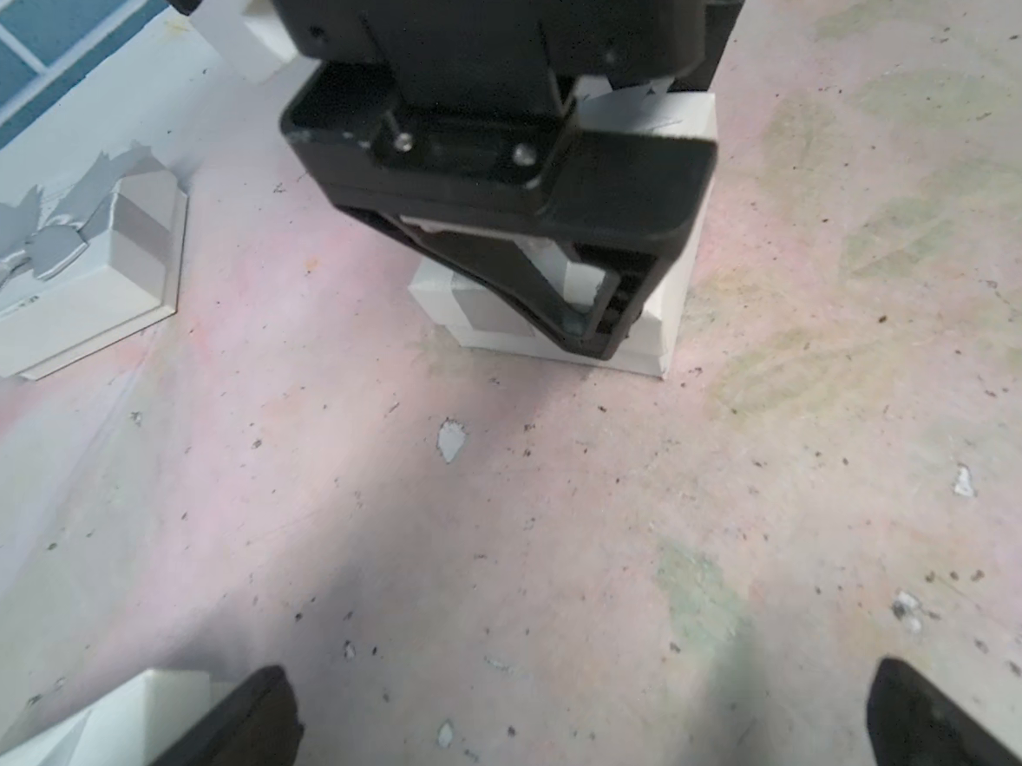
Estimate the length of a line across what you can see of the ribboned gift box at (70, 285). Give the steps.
Real size ≈ 7.1 cm
Opposite edges: (32, 190), (96, 350)
Size in the image = √((96 - 32)² + (350 - 190)²) = 172 px
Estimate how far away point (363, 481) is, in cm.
17.6
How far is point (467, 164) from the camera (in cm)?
8.4
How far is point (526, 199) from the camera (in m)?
0.082
